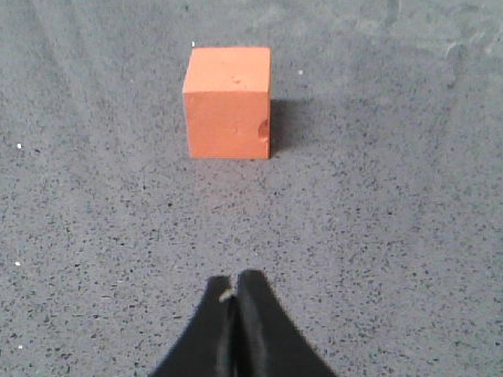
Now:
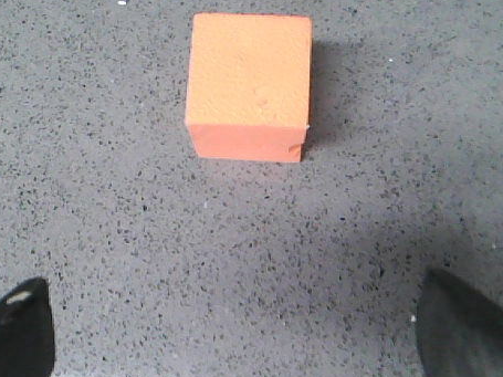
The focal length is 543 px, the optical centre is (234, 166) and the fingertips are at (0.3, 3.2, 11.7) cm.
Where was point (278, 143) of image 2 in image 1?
[249, 122]
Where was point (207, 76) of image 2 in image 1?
[199, 71]
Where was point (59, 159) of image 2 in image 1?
[80, 162]
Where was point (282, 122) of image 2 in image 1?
[250, 88]
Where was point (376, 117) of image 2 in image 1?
[325, 135]
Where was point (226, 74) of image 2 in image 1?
[212, 70]
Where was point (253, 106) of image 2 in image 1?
[230, 83]
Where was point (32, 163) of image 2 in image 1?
[59, 164]
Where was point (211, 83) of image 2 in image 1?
[202, 74]
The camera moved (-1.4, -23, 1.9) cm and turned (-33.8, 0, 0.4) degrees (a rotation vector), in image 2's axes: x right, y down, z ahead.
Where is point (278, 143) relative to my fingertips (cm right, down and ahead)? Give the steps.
Same point in image 1: (249, 122)
Lens distortion: small
With the camera's turn undone = (249, 122) rotated by (33.8, 0, -0.4) degrees = (251, -265)
Shift in y = -265 − 143 = -408 px
Pixels from centre = -265 − 166 = -431 px
Depth = (focal length × move down − pixels from centre × move ahead) ÷ shift = (543 × (-23) − (-431) × 1.9) ÷ (-408) = (-12489 − (-818.9)) ÷ (-408) = -11670.1 ÷ (-408) = 28.6 cm
Right of the camera = (x − centre x) × depth ÷ focal length = (278 − 234) × 28.6 ÷ 543 = 2.3 cm
Down from the camera = (y − centre y) × depth ÷ focal length = (143 − 166) × 28.6 ÷ 543 = -1.2 cm
From the fingertips = (right, down, depth) − fingertips = (2.3, -1.2, 28.6) − (0.3, 3.2, 11.7) = (2.0, -4.4, 16.9) cm
Between the fingers? no
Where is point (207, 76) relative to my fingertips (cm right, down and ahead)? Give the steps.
Same point in image 1: (199, 71)
Lens distortion: small
With the camera's turn undone = (199, 71) rotated by (33.8, 0, -0.4) degrees = (184, -353)
Shift in y = -353 − 76 = -429 px
Pixels from centre = -353 − 166 = -519 px
Depth = (focal length × move down − pixels from centre × move ahead) ÷ shift = (543 × (-23) − (-519) × 1.9) ÷ (-429) = (-12489 − (-986.1)) ÷ (-429) = -11502.9 ÷ (-429) = 26.8 cm
Right of the camera = (x − centre x) × depth ÷ focal length = (207 − 234) × 26.8 ÷ 543 = -1.3 cm
Down from the camera = (y − centre y) × depth ÷ focal length = (76 − 166) × 26.8 ÷ 543 = -4.4 cm
From the fingertips = (right, down, depth) − fingertips = (-1.3, -4.4, 26.8) − (0.3, 3.2, 11.7) = (-1.6, -7.6, 15.1) cm
Between the fingers? no
